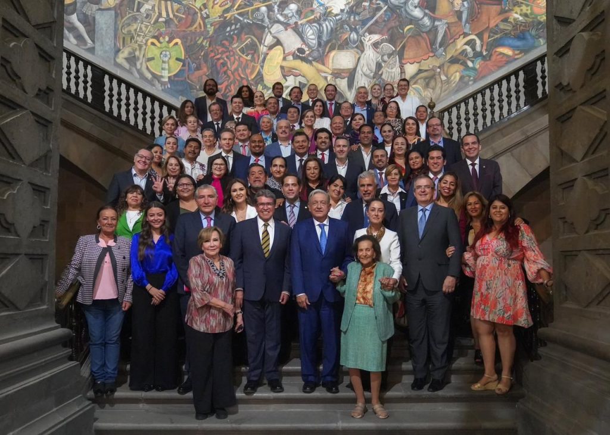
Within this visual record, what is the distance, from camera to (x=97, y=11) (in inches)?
473

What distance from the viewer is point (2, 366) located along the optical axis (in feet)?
10.7

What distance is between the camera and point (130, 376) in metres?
4.53

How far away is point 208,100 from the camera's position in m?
8.80

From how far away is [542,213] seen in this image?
916cm

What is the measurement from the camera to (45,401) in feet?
11.9

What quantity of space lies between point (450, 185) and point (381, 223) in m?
0.82

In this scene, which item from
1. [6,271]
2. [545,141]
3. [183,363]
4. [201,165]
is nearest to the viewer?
[6,271]

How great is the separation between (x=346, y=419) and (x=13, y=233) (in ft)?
8.81

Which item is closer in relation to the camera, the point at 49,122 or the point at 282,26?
the point at 49,122

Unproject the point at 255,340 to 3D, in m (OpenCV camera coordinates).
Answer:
(-0.41, 1.02, 4.52)

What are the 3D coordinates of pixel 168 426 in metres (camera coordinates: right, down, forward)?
(-1.02, 1.56, 4.09)

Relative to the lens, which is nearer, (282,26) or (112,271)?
(112,271)

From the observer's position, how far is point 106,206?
462 cm

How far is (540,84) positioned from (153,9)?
8.39 meters

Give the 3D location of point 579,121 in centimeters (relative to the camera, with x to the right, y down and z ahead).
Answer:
(183, -64, 365)

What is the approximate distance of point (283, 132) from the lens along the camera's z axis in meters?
6.84

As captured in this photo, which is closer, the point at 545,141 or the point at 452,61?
the point at 545,141

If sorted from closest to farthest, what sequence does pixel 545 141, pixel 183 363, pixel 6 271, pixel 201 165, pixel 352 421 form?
pixel 6 271, pixel 352 421, pixel 183 363, pixel 201 165, pixel 545 141

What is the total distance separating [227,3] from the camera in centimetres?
1238

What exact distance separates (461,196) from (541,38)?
817 centimetres

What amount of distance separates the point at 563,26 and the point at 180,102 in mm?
9502

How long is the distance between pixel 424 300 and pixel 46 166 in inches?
122
